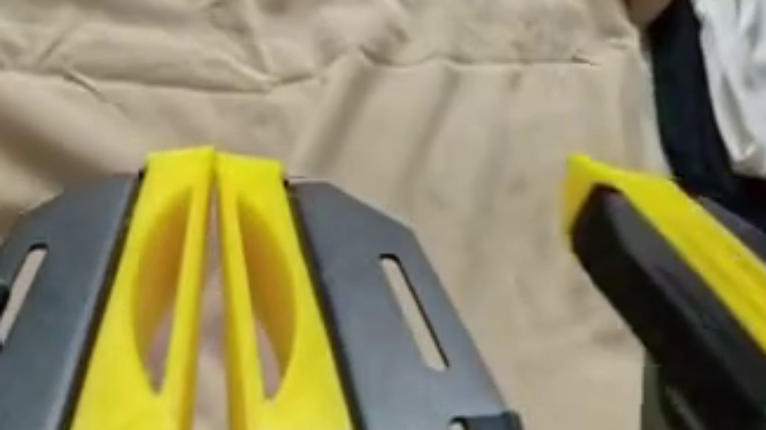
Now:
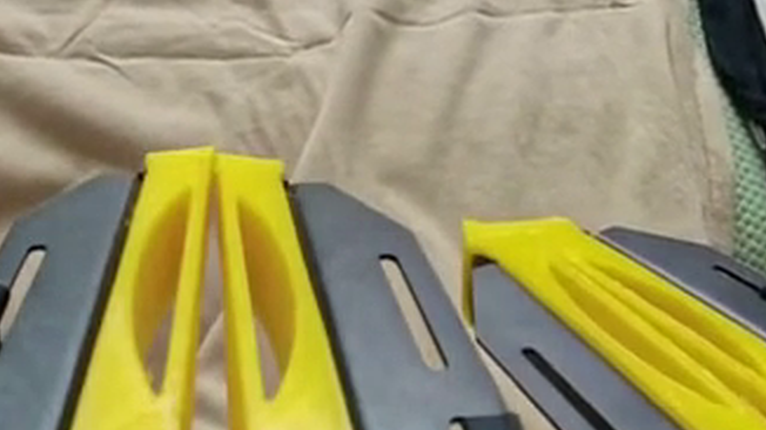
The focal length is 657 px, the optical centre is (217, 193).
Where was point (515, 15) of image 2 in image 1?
[484, 64]
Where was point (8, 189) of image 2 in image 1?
out of view
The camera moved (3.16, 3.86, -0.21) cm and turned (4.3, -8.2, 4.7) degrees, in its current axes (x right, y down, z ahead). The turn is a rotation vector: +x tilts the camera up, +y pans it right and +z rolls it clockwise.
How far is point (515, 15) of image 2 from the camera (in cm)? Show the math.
Same point in image 1: (484, 64)
Lens distortion: too large to triangulate
Depth ~ 34.1 cm
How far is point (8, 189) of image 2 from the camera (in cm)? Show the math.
Same point in image 1: out of view, so can't triangulate
Depth ~ 27.7 cm
